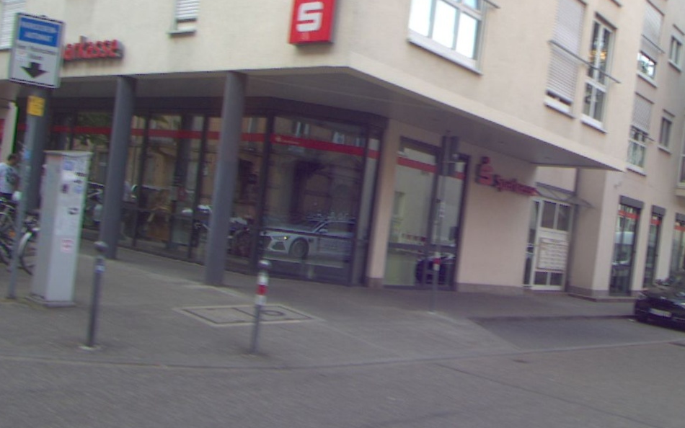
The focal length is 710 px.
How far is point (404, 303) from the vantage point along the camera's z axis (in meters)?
12.4

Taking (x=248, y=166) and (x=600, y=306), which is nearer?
(x=248, y=166)

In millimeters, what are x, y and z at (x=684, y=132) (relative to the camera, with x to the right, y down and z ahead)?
(12066, -2807, 23583)

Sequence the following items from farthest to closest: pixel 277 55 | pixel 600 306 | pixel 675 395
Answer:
pixel 600 306 → pixel 277 55 → pixel 675 395

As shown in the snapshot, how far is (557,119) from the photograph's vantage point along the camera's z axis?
44.4 feet

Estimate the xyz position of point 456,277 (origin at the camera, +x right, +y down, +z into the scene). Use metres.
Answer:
(2.54, 1.36, 15.71)

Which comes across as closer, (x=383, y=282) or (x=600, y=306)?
(x=383, y=282)

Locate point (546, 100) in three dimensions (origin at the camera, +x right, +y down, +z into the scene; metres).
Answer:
(3.86, -2.09, 13.16)

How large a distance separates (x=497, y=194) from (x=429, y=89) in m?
6.39

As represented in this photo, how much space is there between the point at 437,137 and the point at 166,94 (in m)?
5.63

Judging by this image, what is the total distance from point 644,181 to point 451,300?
36.3ft

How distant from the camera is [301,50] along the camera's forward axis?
1026 cm

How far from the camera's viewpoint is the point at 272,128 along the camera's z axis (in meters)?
13.5

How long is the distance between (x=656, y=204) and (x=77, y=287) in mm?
18231

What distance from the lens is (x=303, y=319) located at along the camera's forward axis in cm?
962

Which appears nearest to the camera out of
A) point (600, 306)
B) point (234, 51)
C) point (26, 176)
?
point (234, 51)

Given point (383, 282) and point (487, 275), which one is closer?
point (383, 282)

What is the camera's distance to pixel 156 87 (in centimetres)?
1487

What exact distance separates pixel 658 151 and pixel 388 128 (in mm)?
12595

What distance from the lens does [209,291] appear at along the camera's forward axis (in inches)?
428

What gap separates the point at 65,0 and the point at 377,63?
820cm

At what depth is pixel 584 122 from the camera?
14368 millimetres

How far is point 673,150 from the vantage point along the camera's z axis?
75.5 feet
